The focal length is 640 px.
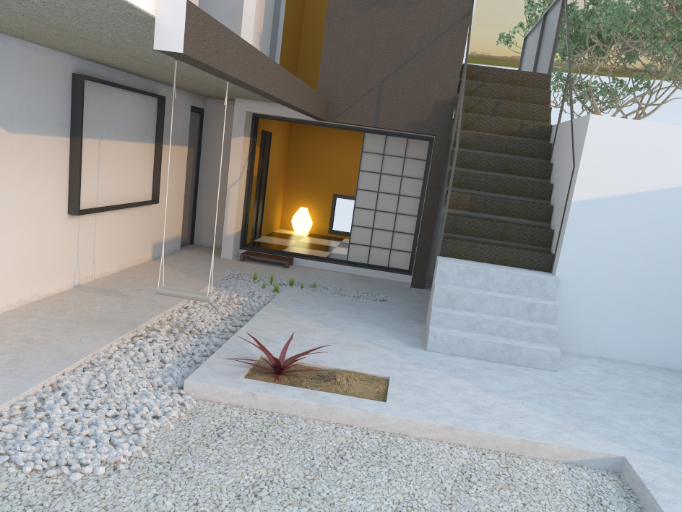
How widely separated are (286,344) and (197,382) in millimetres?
814

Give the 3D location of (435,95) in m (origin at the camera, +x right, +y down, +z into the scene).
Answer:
(1.18, -1.99, 8.16)

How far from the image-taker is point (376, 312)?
687 centimetres

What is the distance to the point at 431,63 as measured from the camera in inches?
319

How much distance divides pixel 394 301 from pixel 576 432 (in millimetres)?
3476

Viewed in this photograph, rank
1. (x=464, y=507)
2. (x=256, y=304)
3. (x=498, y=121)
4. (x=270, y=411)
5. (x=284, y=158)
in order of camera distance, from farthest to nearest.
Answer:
(x=284, y=158)
(x=498, y=121)
(x=256, y=304)
(x=270, y=411)
(x=464, y=507)

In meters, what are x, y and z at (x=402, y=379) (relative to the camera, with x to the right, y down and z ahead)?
(0.47, 0.94, 4.81)

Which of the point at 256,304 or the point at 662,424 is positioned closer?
the point at 662,424

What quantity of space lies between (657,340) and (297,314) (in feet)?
11.6

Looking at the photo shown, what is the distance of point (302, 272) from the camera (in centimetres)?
887

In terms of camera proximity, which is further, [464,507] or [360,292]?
[360,292]

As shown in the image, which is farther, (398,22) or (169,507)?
(398,22)

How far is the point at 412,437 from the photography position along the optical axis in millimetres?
4051

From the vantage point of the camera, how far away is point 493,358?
5.60 m

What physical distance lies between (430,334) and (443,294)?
50 centimetres

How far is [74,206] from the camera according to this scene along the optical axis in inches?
241

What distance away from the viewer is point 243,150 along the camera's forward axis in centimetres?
894

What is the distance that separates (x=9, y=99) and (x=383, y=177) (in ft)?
16.9

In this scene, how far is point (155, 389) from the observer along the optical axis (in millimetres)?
4263

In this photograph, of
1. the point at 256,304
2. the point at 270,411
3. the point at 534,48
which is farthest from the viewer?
the point at 534,48

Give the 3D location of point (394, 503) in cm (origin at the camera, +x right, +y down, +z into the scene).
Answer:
(27, 128, 321)

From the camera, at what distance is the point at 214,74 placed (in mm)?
4228

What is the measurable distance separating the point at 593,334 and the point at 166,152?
559cm
